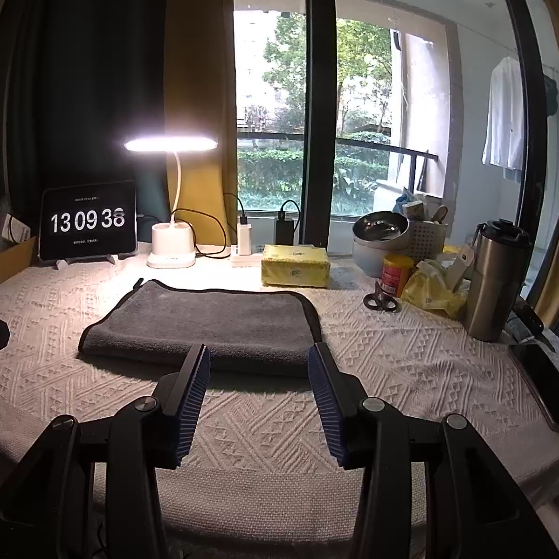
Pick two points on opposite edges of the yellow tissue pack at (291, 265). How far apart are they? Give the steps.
Physical span ≈ 11.9 cm
Edge pixels: (261, 264), (329, 267)
Span in the image = sqrt((329 - 261)^2 + (267 - 264)^2) = 68 px
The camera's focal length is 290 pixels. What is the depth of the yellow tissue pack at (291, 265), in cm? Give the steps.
Depth = focal length * physical span / span in the image = 290 * 11.9 / 68 = 50.8 cm
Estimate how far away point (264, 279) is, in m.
0.509
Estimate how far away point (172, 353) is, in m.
0.294
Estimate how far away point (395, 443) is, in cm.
5.9
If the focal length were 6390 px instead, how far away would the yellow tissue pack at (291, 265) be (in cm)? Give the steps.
Depth = focal length * physical span / span in the image = 6390 * 11.9 / 68 = 1118.2 cm
